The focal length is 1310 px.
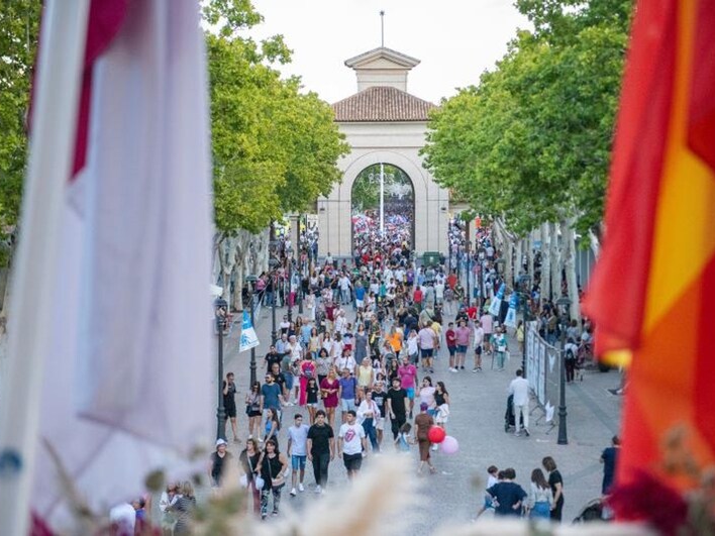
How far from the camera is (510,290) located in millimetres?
51705

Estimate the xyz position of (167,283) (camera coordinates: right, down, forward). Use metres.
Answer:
(-0.57, 0.05, 3.94)

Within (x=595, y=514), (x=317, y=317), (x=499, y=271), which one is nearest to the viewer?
(x=595, y=514)

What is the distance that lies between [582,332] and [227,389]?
1428 cm

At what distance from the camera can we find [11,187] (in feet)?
73.4

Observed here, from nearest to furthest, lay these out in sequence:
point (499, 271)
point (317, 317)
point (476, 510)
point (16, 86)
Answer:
point (476, 510)
point (16, 86)
point (317, 317)
point (499, 271)

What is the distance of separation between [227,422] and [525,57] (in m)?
16.3

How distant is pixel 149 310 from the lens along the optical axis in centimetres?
392

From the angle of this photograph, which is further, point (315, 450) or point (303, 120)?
point (303, 120)

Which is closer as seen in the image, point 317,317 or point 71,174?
point 71,174

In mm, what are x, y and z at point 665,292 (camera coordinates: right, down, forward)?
(905, 71, 3845)

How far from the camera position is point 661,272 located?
12.7ft

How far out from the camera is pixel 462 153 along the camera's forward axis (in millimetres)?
56217

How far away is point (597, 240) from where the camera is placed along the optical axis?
113ft

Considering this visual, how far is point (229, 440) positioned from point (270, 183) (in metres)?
17.3

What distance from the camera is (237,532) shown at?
9.96ft

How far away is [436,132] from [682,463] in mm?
64997

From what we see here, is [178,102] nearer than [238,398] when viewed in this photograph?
Yes

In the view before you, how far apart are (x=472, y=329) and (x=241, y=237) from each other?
1327 cm

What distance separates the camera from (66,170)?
3430 millimetres

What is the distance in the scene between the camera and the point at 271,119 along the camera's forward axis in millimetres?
48964

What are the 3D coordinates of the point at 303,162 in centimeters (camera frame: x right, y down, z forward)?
(-251, -492, 6074)

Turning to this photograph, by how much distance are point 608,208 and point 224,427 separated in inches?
793
